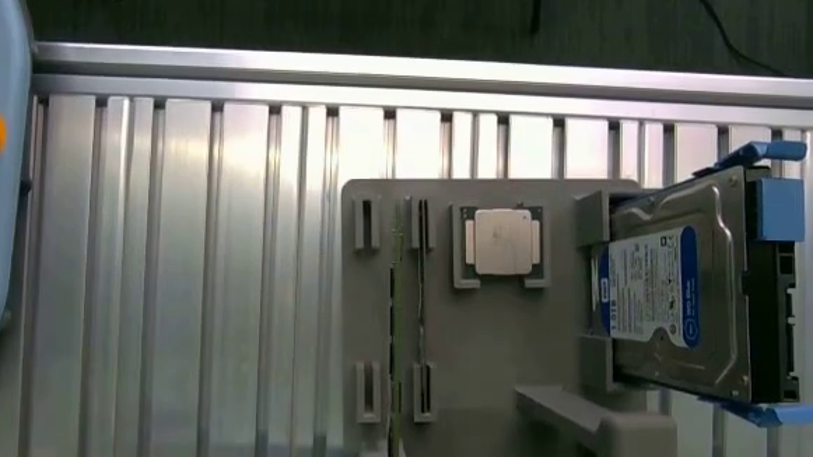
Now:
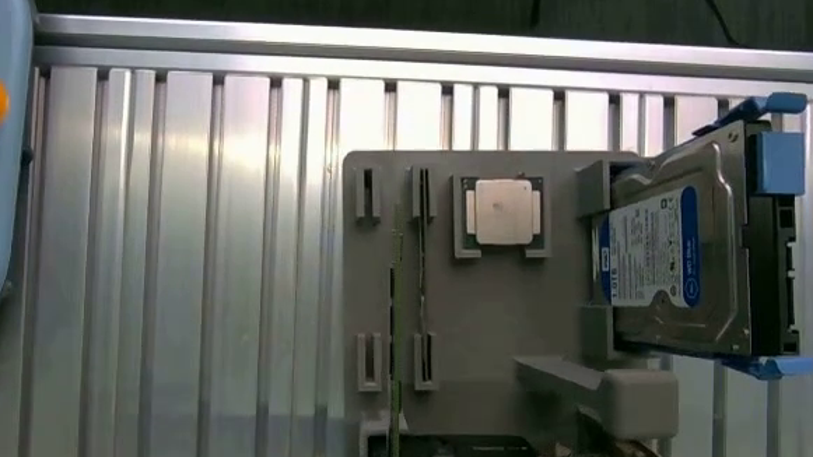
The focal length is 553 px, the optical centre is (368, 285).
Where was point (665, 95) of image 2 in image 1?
[665, 122]
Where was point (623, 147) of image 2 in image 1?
[622, 174]
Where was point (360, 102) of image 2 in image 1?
[359, 129]
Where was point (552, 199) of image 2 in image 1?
[551, 228]
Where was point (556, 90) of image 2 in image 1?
[555, 117]
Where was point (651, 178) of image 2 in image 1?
[651, 214]
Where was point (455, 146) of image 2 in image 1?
[454, 173]
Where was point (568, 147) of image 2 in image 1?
[568, 174]
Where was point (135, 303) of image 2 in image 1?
[133, 332]
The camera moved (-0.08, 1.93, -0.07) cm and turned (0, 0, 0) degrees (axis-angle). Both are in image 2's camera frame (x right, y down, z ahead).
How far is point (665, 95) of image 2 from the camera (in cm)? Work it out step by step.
Same point in image 1: (665, 122)
Lens distortion: small
With the camera's turn undone = (665, 122) rotated by (0, 0, 0) degrees = (665, 122)
Disparity in y = 122 - 95 = 27 px
Pixels from centre = 122 - 285 = -163 px
Depth = (focal length * move down - pixels from centre * move ahead) / disparity = (553 * 1.93 - (-163) * (-0.07)) / 27 = (1067.29 - 11.41) / 27 = 1055.88 / 27 = 39.1 cm
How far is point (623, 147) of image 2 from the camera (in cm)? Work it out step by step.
Same point in image 1: (622, 174)
Lens distortion: small
With the camera's turn undone = (622, 174) rotated by (0, 0, 0) degrees = (622, 174)
Disparity in y = 174 - 147 = 27 px
Pixels from centre = 174 - 285 = -111 px
Depth = (focal length * move down - pixels from centre * move ahead) / disparity = (553 * 1.93 - (-111) * (-0.07)) / 27 = (1067.29 - 7.77) / 27 = 1059.52 / 27 = 39.2 cm
